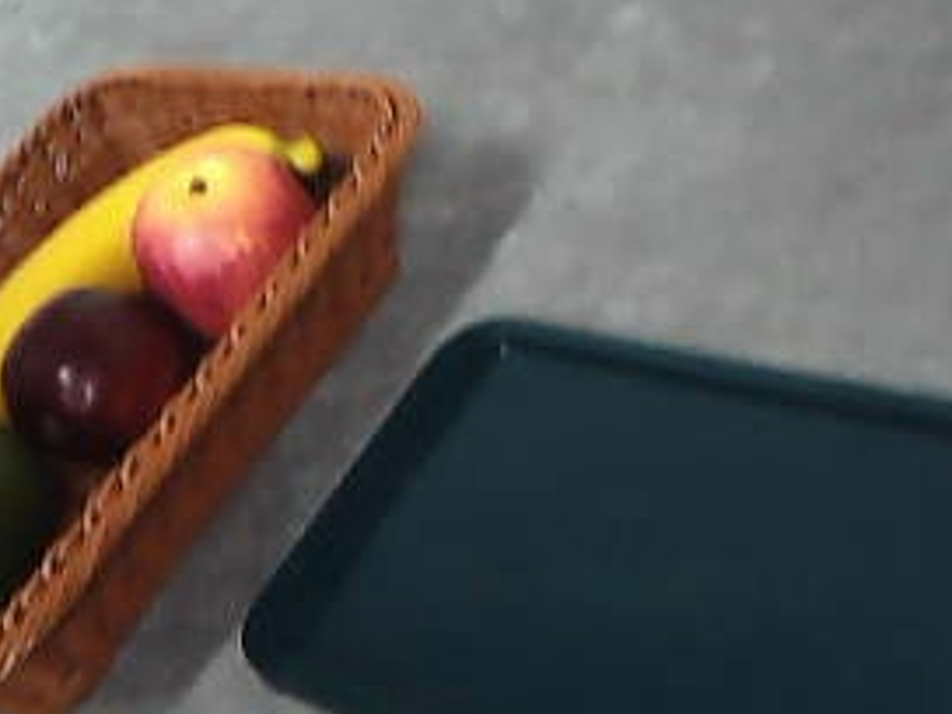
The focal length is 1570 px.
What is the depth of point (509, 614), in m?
0.485
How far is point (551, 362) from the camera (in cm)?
55.0
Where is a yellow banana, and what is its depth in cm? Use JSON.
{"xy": [47, 292], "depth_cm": 60.0}
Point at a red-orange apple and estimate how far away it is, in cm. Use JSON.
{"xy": [222, 229], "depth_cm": 56.3}
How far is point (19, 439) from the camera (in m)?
0.566
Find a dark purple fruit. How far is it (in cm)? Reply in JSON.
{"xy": [92, 372], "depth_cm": 54.7}
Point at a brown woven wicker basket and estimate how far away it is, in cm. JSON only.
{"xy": [211, 449], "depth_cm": 54.2}
